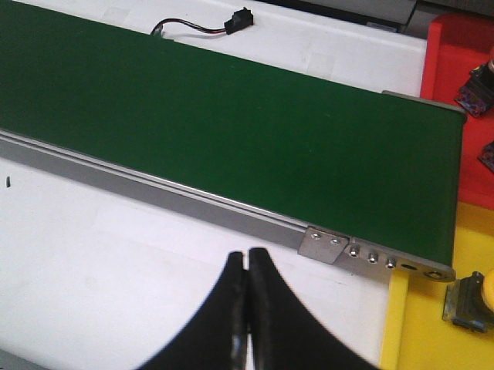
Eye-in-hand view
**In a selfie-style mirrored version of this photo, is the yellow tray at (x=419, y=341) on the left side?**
yes

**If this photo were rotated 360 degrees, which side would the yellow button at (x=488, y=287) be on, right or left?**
right

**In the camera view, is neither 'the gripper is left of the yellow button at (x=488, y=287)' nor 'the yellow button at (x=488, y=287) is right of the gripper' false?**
yes

